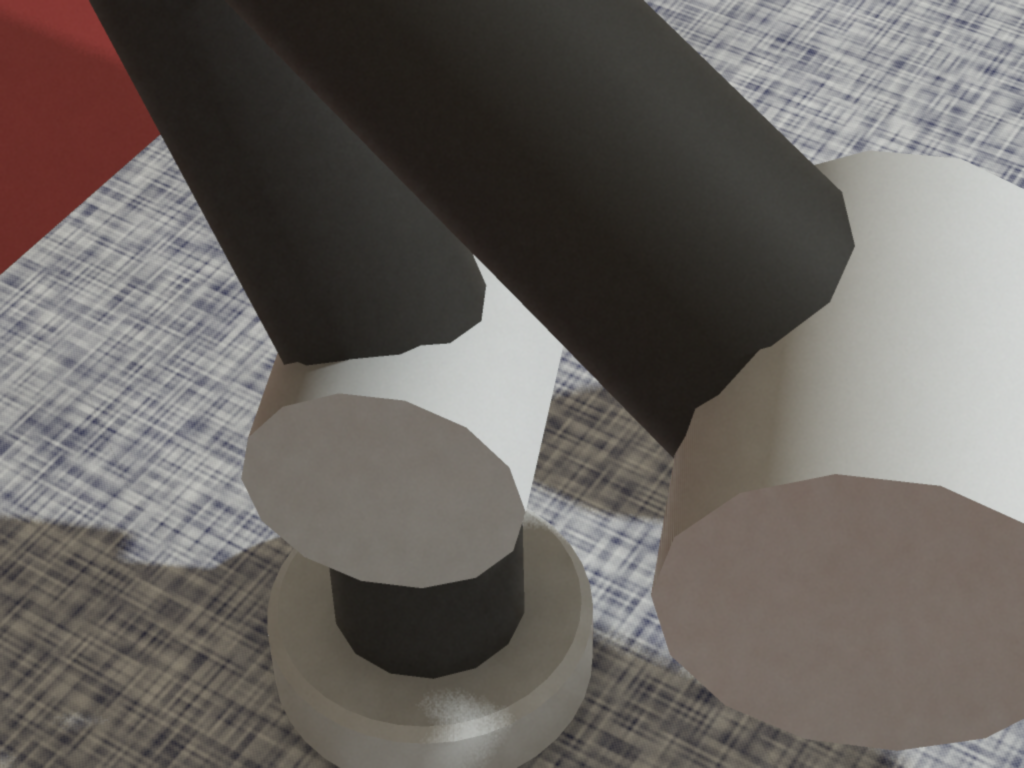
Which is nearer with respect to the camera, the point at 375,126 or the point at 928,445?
the point at 928,445

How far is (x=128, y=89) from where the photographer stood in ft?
6.559

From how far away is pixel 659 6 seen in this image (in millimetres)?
1071

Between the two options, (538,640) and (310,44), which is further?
(538,640)

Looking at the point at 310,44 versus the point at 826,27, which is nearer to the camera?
the point at 310,44

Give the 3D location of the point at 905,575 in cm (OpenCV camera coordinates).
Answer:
(7.6, 3.7, 43.4)

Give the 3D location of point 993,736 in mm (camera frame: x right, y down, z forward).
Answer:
(167, 122, 778)

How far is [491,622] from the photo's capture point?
750 mm

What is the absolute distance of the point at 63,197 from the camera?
190.0 cm

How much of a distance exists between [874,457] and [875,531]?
1.6 centimetres

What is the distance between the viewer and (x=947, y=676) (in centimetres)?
45.4

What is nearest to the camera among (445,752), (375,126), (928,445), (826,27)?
(928,445)

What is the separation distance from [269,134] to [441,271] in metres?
0.076

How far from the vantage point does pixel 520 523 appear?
668mm

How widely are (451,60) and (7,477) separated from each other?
0.452 meters

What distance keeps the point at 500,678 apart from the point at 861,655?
315mm

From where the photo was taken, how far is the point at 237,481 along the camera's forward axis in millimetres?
866

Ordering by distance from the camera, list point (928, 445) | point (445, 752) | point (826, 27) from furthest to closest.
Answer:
point (826, 27) > point (445, 752) > point (928, 445)

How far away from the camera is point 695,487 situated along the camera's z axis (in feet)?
1.449

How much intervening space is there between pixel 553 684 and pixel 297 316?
0.598 feet

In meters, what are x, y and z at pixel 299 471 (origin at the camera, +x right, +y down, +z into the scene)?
(-0.063, 0.026, 0.668)

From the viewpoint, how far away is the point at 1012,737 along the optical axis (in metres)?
0.778

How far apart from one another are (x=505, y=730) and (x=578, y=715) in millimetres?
46
